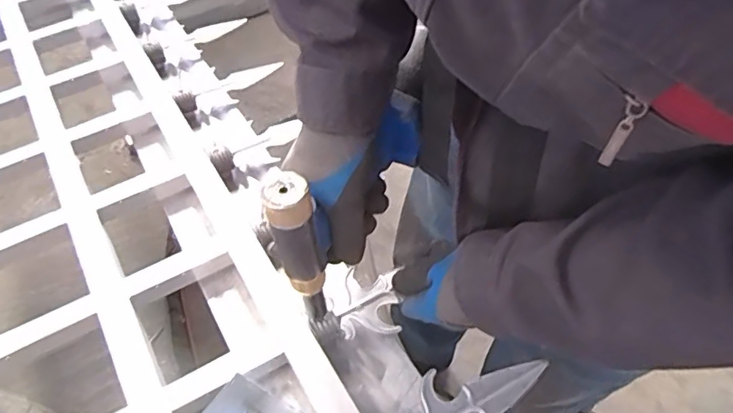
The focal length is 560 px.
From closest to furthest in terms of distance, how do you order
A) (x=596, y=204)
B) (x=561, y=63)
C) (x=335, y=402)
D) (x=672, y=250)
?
(x=561, y=63), (x=672, y=250), (x=596, y=204), (x=335, y=402)

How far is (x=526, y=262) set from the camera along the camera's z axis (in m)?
0.42

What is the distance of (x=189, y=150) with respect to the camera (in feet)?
2.43

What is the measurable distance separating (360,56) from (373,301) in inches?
10.10

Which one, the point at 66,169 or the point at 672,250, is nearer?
the point at 672,250

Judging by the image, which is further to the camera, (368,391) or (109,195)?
(109,195)

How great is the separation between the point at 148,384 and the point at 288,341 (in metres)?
0.14

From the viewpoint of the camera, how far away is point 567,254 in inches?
16.23

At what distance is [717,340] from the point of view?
352 mm

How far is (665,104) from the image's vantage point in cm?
20.9

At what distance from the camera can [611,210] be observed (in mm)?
405

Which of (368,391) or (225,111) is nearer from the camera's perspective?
(368,391)

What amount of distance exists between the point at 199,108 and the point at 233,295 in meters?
0.31

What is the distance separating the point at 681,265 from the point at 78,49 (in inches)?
33.70

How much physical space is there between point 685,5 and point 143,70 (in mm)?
764

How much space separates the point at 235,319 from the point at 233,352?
0.05m

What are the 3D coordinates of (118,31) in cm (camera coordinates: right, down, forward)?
(-39.1, -27.4, 86.2)

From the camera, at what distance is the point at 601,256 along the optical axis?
394mm

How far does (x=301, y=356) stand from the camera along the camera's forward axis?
52.6cm

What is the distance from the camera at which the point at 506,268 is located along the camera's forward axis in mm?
436

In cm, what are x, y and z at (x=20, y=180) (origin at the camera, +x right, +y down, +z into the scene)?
(-42.9, -3.2, 66.1)

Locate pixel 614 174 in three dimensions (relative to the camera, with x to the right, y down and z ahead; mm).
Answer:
(171, -22, 402)

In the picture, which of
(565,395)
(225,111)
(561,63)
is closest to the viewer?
(561,63)
